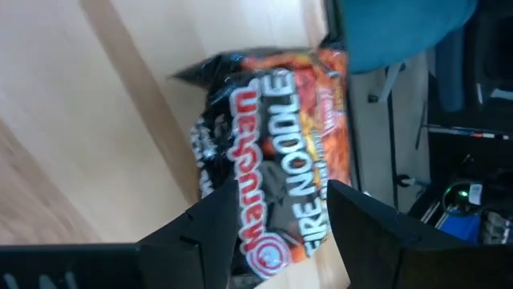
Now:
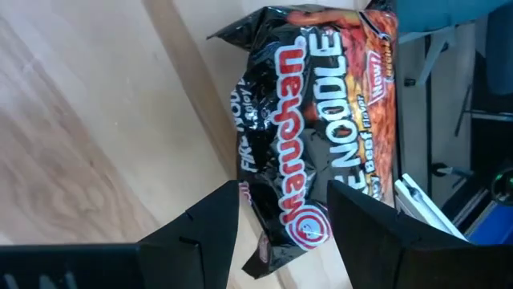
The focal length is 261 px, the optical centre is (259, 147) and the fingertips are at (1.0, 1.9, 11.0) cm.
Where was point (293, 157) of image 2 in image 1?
[251, 189]
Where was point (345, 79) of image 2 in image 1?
[298, 115]
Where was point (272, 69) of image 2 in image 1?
[227, 110]
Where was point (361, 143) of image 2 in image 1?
[316, 171]
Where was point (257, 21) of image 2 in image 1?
[215, 64]
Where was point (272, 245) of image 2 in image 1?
[233, 275]
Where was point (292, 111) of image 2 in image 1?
[249, 147]
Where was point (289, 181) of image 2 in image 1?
[248, 212]
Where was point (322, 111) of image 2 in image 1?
[278, 145]
